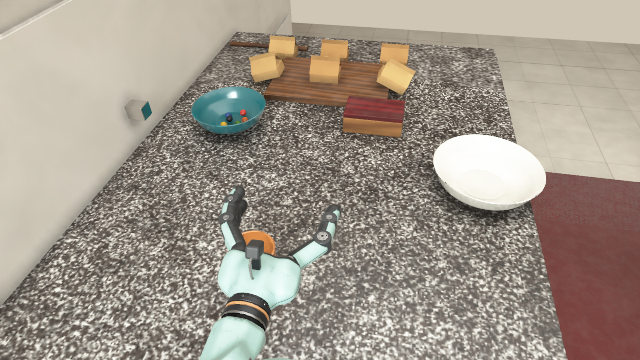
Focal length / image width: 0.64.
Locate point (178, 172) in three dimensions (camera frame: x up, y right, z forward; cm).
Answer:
(2.0, -37.9, 111.5)

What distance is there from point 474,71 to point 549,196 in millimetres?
1175

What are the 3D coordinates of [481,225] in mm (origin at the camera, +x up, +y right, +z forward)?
(-104, 371, 957)

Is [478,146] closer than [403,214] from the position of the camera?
No

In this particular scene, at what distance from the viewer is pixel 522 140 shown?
2714 millimetres

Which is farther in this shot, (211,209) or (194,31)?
(194,31)

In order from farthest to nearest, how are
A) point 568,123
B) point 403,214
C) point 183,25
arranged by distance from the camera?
point 568,123 → point 183,25 → point 403,214

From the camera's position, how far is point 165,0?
4.098ft

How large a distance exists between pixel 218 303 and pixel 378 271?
0.329 m

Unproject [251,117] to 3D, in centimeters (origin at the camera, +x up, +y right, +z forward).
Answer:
(19.2, -21.1, 128.2)

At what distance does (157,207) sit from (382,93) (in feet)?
2.529

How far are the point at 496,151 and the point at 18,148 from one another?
1097 mm

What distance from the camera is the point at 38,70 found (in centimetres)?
84.4

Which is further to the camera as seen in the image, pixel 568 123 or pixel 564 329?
pixel 568 123

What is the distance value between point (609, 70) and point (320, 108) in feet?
10.444

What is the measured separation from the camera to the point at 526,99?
10.108 feet

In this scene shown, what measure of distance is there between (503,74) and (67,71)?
324.4 cm

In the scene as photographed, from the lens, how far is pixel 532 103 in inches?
119.66

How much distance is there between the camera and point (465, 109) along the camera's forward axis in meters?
1.315

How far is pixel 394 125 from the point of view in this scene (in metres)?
1.187

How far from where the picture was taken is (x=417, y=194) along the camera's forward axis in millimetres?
1036

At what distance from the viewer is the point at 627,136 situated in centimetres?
272.5

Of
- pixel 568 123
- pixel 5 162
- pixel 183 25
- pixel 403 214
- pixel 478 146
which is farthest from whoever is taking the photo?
pixel 568 123
